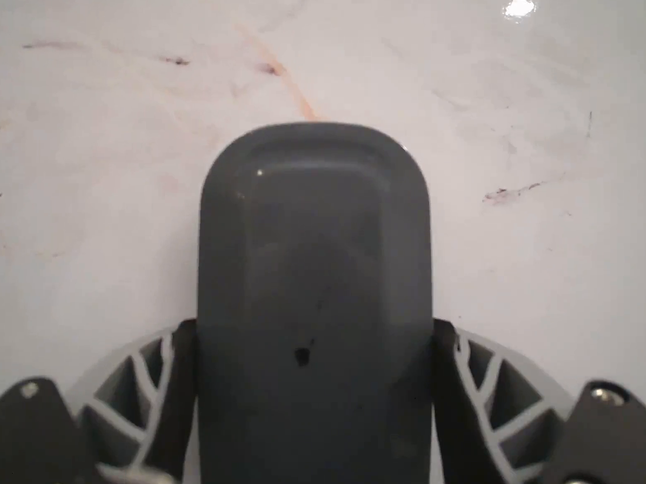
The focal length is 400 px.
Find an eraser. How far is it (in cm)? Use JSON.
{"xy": [313, 323], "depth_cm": 9.3}
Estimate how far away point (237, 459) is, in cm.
9.3
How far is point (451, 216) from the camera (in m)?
0.131
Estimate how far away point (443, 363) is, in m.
0.093
